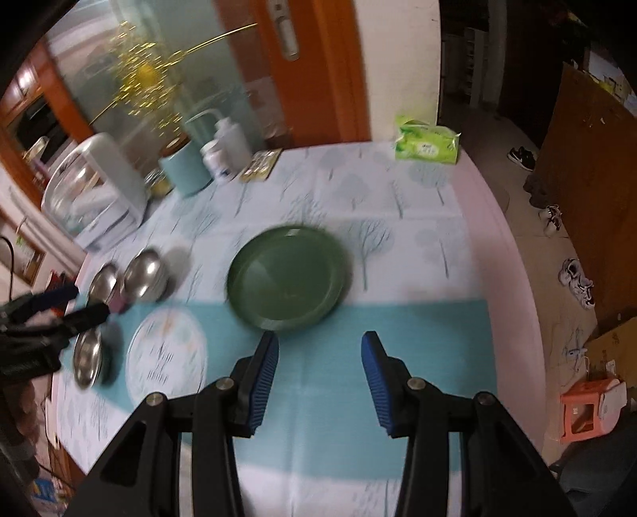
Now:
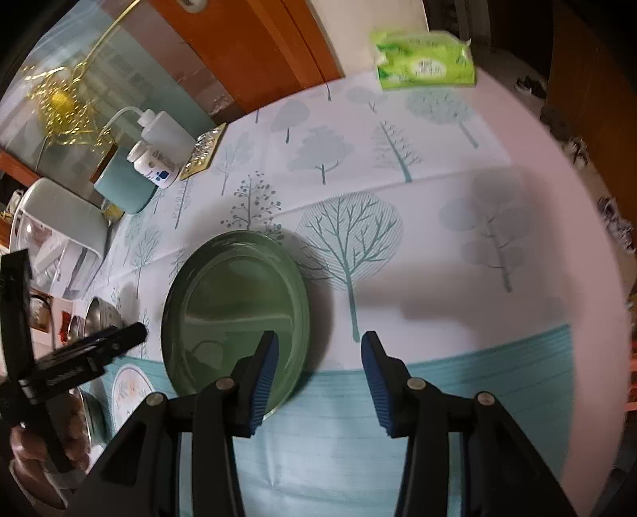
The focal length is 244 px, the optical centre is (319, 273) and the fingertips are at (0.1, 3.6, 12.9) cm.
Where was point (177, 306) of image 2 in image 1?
[244, 264]
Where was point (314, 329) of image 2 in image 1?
[343, 286]
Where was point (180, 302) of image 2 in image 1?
[248, 263]
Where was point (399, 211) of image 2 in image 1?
[393, 232]
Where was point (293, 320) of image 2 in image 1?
[329, 282]
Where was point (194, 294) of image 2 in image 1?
[259, 259]
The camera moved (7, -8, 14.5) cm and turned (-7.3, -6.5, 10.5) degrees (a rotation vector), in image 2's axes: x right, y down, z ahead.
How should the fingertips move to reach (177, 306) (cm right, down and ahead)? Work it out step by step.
Match in image 1: (244, 264)
Lens distortion: too large to triangulate
Estimated depth ≈ 22.8 cm
Right of the camera ≈ -15.3 cm
Down from the camera ≈ 3.5 cm
From the fingertips = (right, down, depth) - fingertips = (-15.3, 3.5, 22.8) - (0.1, 3.6, 12.9) = (-15.4, -0.1, 9.9) cm
Between the fingers? no
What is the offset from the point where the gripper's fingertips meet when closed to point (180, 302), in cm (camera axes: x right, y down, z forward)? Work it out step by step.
Match in image 1: (248, 263)
Lens distortion: too large to triangulate
Estimated depth ≈ 22.9 cm
Right of the camera ≈ -14.8 cm
Down from the camera ≈ 3.0 cm
From the fingertips = (right, down, depth) - fingertips = (-14.8, 3.0, 22.9) - (0.1, 3.6, 12.9) = (-14.9, -0.6, 10.0) cm
Between the fingers? no
